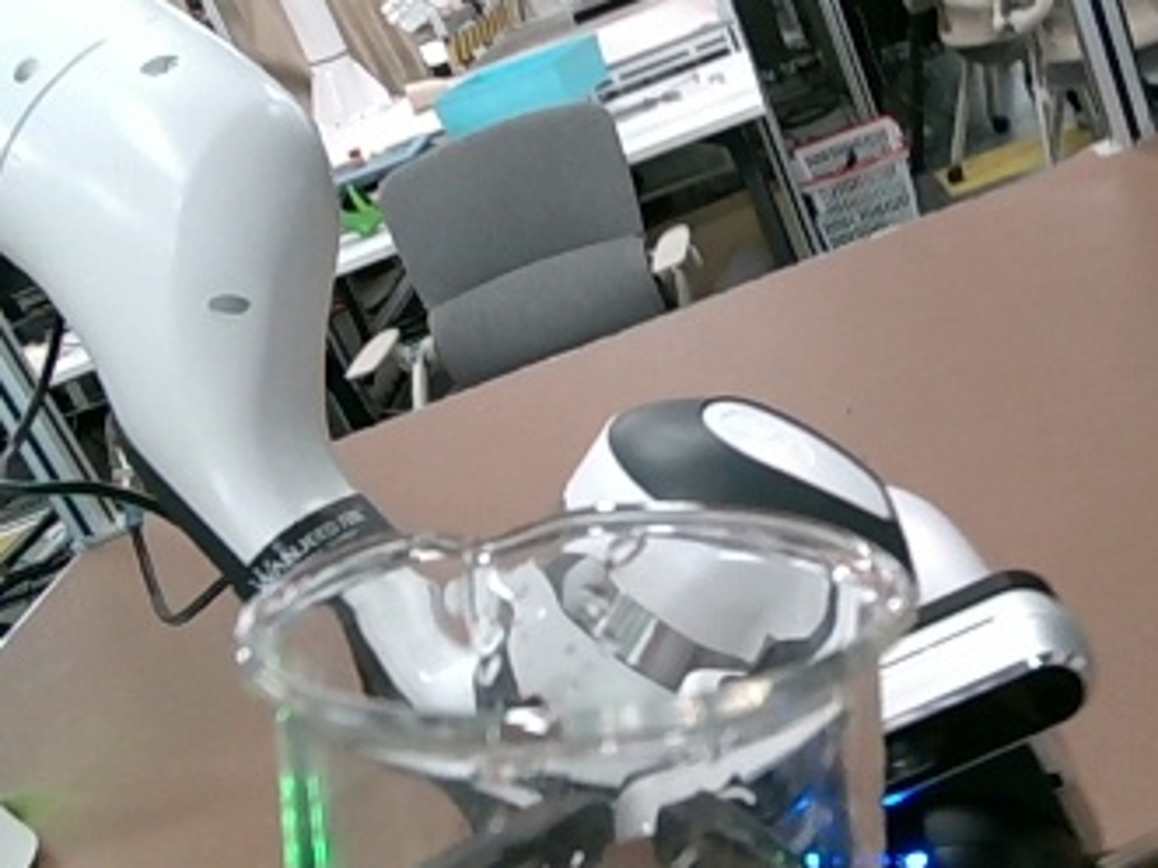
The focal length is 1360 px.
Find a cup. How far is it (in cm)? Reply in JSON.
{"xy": [582, 740], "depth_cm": 9.5}
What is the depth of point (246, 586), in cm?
42.5
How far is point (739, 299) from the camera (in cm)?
136.9
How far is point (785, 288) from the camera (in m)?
1.345
